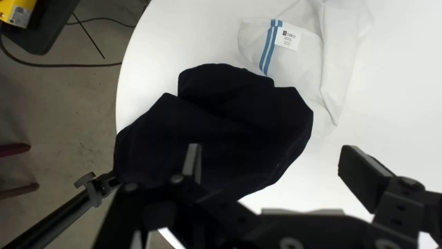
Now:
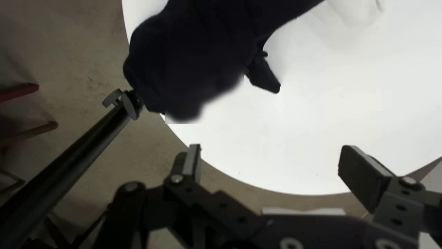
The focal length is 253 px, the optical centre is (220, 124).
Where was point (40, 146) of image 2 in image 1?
[14, 208]
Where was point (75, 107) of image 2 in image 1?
[61, 170]
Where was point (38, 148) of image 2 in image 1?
[11, 210]
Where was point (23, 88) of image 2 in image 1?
[15, 148]
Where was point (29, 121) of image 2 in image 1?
[10, 181]
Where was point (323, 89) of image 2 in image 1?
[290, 184]
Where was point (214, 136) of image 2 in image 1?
hidden
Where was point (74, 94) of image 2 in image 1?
[62, 158]
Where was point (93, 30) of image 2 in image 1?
[95, 102]
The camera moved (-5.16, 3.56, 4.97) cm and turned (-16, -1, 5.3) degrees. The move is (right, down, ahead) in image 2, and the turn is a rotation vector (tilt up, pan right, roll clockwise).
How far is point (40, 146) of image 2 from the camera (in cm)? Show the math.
In image 1: (14, 208)
Lens distortion: small
Corrected for the turn = (14, 208) rotated by (16, 1, -5.3) degrees = (38, 151)
Shift in y = 151 - 146 = 5 px, too small to triangulate
Depth ≈ 158.0 cm
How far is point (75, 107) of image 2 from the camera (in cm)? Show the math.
In image 1: (61, 170)
Lens distortion: small
Corrected for the turn = (61, 170) rotated by (16, 1, -5.3) degrees = (72, 113)
Shift in y = 113 - 107 = 6 px, too small to triangulate
Depth ≈ 145.7 cm
